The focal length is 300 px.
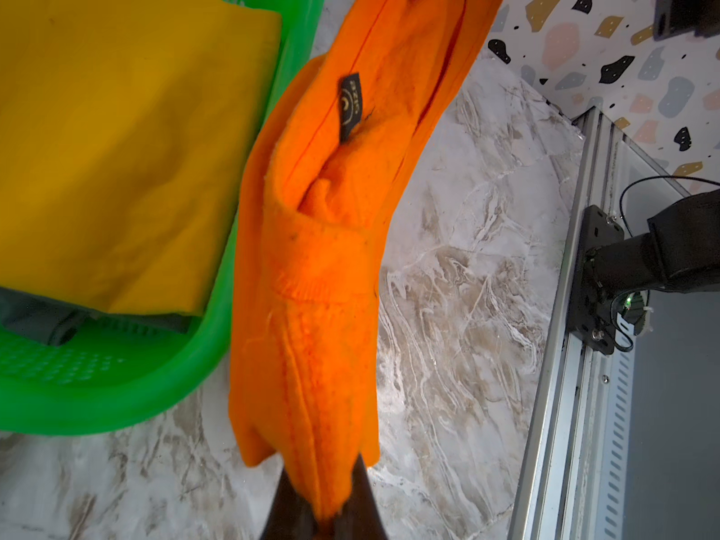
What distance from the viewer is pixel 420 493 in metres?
0.267

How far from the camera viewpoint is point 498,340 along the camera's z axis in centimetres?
35.4

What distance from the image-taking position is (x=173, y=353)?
5.70 inches

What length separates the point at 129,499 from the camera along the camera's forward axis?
0.181 meters

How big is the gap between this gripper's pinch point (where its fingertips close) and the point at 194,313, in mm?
116

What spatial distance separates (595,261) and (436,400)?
0.301 meters

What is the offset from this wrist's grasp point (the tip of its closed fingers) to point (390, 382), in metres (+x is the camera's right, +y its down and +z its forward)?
(0.037, 0.045, 0.190)

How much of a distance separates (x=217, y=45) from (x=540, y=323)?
0.425 meters

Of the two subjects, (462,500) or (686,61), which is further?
(686,61)

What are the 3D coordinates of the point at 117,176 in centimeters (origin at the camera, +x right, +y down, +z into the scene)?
(-14.6, -5.3, 16.8)

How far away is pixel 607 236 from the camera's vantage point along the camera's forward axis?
483 mm

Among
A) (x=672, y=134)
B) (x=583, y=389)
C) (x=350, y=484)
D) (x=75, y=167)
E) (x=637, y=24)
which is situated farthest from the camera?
(x=672, y=134)

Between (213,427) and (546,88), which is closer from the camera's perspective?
(213,427)

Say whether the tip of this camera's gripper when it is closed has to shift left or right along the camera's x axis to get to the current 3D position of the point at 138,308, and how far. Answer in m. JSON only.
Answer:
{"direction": "left", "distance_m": 0.116}

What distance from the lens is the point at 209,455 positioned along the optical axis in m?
0.206

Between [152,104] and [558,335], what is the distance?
0.465m

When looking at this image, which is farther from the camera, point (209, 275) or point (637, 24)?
point (637, 24)

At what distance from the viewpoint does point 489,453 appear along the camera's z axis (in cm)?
30.9

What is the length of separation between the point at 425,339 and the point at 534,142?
361 mm

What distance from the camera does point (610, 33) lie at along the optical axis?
1.671 ft

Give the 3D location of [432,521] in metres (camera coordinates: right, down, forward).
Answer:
(0.061, 0.204, 0.265)

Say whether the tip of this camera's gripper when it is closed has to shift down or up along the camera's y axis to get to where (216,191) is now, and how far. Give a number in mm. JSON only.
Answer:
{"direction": "up", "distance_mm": 100}

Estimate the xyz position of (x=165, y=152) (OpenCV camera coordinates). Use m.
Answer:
(-0.126, -0.071, 0.184)

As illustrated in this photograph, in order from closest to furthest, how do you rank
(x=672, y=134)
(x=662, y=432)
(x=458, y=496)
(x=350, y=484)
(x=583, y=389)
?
(x=350, y=484) < (x=458, y=496) < (x=583, y=389) < (x=662, y=432) < (x=672, y=134)

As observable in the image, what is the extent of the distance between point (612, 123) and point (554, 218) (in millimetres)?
286

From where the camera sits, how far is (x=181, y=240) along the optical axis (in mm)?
172

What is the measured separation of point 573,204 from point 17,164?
2.022 feet
